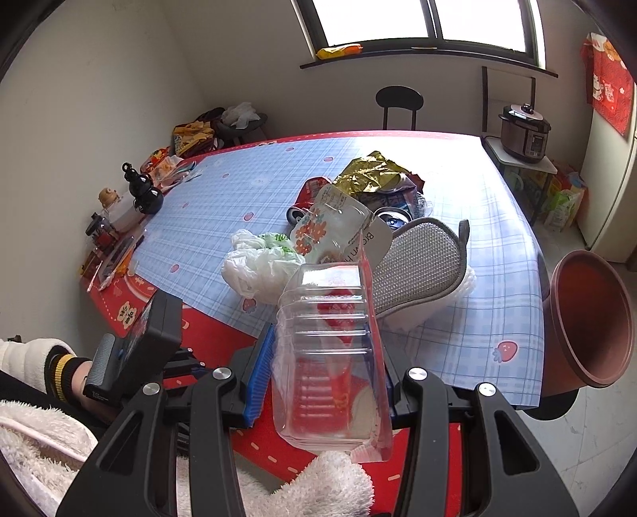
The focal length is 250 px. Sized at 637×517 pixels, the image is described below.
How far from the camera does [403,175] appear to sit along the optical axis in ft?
1.043

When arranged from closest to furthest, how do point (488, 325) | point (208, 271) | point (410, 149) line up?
point (488, 325) → point (208, 271) → point (410, 149)

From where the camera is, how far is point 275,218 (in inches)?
19.37

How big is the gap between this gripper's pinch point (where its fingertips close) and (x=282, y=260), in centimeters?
15.0

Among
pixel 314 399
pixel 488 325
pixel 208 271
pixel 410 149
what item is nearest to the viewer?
pixel 314 399

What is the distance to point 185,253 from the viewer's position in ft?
1.703

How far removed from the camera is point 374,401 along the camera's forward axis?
0.250ft

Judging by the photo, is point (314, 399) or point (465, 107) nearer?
point (314, 399)

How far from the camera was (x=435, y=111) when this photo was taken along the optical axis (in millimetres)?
1117

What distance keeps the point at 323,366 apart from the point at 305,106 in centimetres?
160.4

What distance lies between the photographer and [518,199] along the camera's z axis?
3.839ft

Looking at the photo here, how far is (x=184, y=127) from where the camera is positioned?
117.5 cm

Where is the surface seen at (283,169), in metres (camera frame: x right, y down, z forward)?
(-0.091, -0.260, 0.628)

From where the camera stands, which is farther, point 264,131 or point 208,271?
point 264,131

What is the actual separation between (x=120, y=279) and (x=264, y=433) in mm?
645

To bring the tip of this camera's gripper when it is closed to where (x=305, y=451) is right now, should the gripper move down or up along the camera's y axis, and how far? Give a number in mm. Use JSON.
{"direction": "down", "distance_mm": 174}

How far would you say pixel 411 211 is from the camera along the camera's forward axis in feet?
1.037

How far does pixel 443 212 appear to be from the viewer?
0.376 meters

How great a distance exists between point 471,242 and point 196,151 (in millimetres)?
1335

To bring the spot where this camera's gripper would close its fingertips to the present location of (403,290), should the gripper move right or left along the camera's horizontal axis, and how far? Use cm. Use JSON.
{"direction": "right", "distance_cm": 8.9}

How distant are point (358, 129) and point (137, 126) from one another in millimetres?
1372

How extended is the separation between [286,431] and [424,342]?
23.2cm

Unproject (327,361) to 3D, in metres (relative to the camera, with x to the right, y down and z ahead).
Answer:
(0.004, 0.038, 0.091)

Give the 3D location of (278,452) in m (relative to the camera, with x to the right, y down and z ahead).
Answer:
(-0.045, 0.220, 0.222)

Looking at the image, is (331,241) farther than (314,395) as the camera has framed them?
Yes

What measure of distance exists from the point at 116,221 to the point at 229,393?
40.13 inches

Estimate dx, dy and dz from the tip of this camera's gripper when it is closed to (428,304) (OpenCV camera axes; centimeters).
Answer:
(11.7, 0.5, 11.0)
